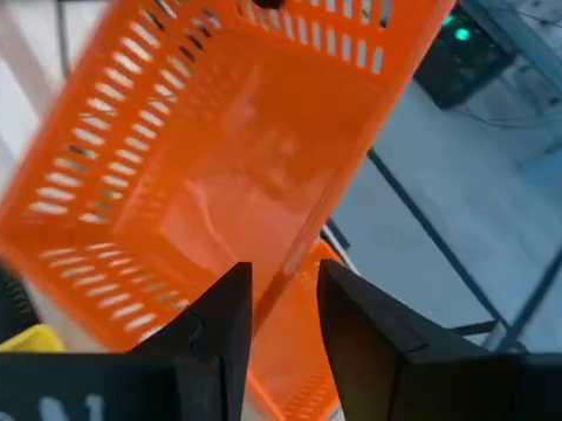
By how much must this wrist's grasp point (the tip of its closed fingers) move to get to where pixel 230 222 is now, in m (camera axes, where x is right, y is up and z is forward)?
(-0.028, 0.012, 0.086)

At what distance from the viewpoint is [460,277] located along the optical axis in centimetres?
194.9

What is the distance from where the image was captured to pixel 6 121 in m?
0.398

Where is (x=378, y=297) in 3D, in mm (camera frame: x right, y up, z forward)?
(21, -19, 83)

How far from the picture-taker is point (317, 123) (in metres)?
0.191

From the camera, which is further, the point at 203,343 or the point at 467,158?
the point at 467,158

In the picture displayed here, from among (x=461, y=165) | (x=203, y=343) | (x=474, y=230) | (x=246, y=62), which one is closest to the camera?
(x=203, y=343)

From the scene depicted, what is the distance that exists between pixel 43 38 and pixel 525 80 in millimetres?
3722

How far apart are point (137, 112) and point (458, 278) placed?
203.1 centimetres

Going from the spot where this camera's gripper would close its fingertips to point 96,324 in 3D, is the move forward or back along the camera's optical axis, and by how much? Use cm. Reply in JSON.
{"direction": "forward", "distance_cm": 2.5}

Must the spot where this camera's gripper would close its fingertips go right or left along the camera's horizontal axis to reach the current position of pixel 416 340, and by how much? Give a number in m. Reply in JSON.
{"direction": "right", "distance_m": 0.021}

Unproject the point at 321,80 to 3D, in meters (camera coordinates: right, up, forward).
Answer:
(0.020, 0.065, 0.191)

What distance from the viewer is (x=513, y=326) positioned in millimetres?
1966

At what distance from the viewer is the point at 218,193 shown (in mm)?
198

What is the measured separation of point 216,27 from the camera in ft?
0.626

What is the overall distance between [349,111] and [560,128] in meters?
3.569

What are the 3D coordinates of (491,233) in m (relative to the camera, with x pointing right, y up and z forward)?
(1.183, -0.130, 2.241)

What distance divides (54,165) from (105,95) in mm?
38

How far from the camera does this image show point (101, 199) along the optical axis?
18.1cm

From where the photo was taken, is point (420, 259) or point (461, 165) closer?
point (420, 259)

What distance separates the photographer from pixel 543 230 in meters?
2.508

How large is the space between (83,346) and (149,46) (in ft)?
0.971

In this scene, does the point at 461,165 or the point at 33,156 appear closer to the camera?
the point at 33,156

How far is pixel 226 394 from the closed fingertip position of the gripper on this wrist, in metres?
0.054

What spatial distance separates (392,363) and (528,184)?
10.215ft

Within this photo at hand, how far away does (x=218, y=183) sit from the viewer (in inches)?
7.82

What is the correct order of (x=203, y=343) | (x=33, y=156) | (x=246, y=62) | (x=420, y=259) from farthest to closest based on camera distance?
(x=420, y=259)
(x=246, y=62)
(x=33, y=156)
(x=203, y=343)
